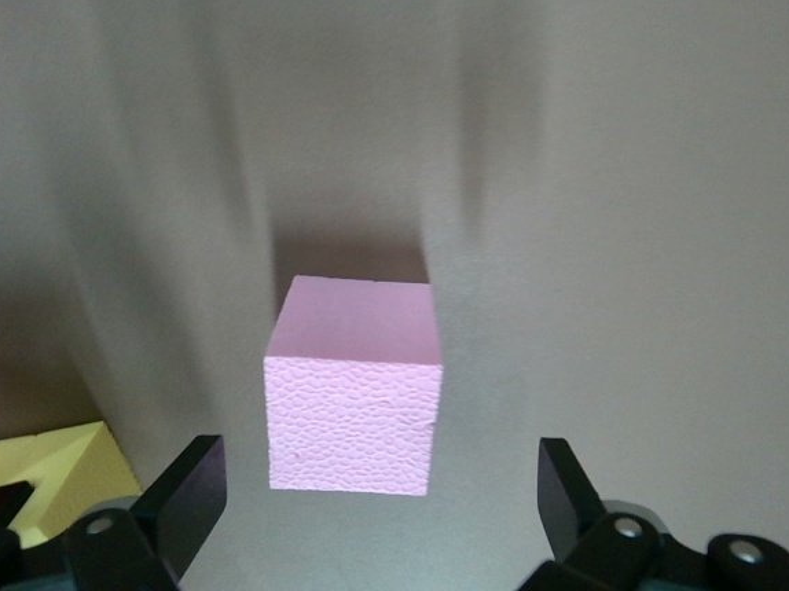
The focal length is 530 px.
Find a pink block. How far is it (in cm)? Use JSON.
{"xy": [353, 353], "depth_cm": 18.3}
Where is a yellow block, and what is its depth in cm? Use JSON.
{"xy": [76, 467], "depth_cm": 23.6}
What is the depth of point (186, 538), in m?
0.126
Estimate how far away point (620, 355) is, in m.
0.253
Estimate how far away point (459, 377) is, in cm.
25.6
